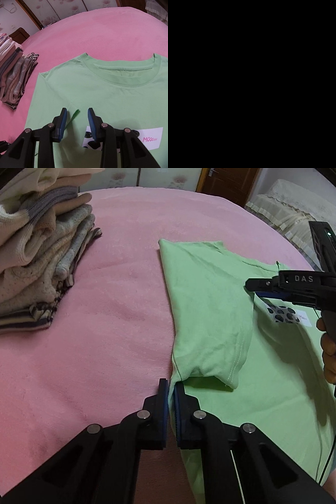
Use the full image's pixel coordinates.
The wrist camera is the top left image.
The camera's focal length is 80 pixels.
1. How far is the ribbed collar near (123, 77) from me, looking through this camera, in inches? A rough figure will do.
5 inches
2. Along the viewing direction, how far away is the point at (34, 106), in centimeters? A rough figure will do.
16 centimeters
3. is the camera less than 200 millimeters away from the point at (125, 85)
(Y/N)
Y
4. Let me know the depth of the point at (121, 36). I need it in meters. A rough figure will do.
0.20 meters
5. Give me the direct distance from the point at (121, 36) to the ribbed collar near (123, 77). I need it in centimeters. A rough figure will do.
17 centimeters
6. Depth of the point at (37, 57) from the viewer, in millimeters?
341 millimeters
